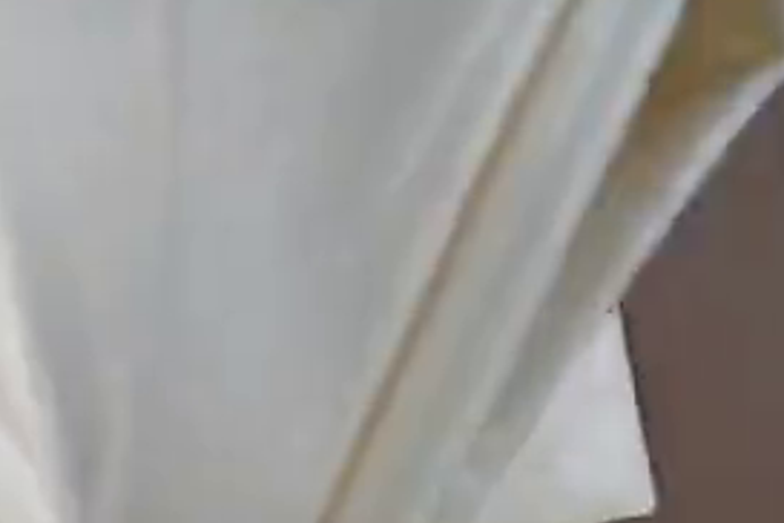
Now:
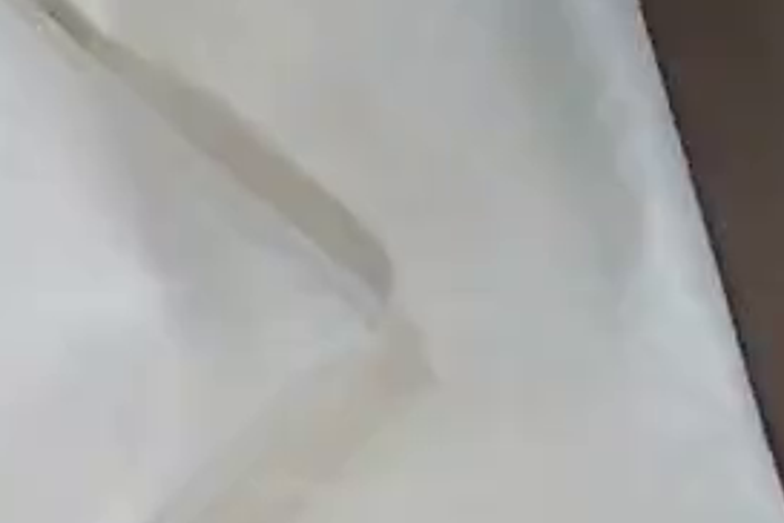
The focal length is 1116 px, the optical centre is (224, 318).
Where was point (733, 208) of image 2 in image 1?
hidden
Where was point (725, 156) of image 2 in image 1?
hidden
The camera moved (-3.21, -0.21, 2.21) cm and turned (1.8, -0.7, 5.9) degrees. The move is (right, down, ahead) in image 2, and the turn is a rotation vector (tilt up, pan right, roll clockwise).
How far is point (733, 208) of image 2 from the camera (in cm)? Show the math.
In image 1: hidden, so can't triangulate
Depth ≈ 31.9 cm
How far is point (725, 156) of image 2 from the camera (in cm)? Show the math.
In image 1: hidden, so can't triangulate
Depth ≈ 31.8 cm
